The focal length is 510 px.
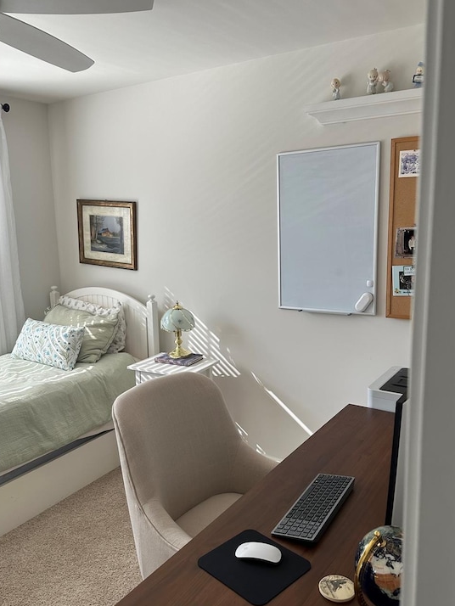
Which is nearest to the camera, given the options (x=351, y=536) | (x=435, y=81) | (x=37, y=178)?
(x=435, y=81)

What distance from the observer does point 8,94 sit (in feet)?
12.8

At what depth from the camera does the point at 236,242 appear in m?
3.30

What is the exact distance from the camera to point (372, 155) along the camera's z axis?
2.70 metres

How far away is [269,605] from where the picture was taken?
1.06 m

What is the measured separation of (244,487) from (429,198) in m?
1.83

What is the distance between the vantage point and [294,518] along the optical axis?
133 centimetres

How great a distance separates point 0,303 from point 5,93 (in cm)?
160

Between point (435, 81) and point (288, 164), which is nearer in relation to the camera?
point (435, 81)

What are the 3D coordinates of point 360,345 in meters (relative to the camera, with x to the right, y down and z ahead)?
(0.76, 0.24, 2.89)

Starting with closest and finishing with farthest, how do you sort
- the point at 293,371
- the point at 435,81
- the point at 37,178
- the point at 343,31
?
the point at 435,81, the point at 343,31, the point at 293,371, the point at 37,178

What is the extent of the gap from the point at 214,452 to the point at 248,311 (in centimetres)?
150

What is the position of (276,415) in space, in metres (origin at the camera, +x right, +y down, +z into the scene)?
(0.32, 0.74, 3.30)

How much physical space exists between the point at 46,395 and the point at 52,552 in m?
0.86

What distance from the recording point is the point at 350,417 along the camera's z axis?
1.97 m

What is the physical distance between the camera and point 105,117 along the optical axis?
152 inches

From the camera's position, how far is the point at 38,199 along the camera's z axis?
425cm

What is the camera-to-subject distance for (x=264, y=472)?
1.90m

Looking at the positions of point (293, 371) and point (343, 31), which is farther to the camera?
point (293, 371)

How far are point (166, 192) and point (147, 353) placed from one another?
1.20 m

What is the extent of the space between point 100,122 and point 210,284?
157cm

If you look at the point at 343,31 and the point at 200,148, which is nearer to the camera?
the point at 343,31

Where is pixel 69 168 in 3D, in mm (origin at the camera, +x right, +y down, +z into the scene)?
(-1299, -1104, 4179)
